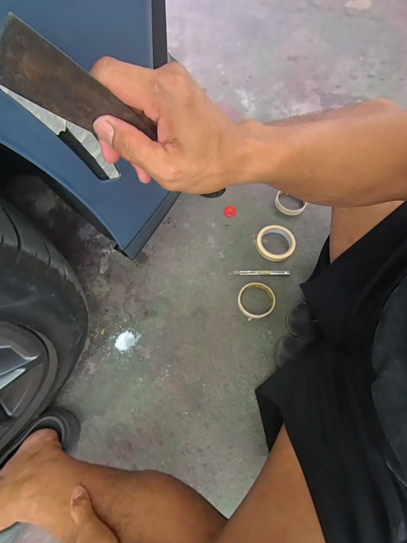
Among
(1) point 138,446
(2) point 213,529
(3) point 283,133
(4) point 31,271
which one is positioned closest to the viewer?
(3) point 283,133

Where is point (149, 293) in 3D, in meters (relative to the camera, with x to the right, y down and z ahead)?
(-0.133, 0.055, 0.582)

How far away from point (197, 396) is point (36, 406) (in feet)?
0.98

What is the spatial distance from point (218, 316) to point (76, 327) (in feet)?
1.00

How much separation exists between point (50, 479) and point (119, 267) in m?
0.41

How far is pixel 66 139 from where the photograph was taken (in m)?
0.21

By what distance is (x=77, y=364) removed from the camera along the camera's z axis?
0.52m

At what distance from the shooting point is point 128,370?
0.52 meters

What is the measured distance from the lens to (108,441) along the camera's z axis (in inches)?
18.51

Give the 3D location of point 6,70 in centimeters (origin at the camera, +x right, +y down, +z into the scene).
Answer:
(-11.7, -11.9, 14.1)

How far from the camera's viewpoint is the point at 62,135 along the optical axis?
0.20 metres

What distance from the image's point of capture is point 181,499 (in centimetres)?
32.5

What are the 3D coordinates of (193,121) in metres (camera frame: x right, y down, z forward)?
(-0.007, -0.104, 0.165)

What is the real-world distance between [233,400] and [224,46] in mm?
1297

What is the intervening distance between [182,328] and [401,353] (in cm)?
39.3

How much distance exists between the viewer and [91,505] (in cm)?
32.5

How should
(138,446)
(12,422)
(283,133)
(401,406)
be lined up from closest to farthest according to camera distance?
(283,133) < (401,406) < (12,422) < (138,446)

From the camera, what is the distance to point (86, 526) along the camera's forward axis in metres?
0.30

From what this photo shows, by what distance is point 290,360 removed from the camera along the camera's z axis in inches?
20.11

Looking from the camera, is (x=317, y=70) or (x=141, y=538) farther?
(x=317, y=70)

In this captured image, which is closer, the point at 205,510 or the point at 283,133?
the point at 283,133

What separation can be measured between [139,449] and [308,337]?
16.45 inches

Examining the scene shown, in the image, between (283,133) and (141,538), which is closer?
(283,133)
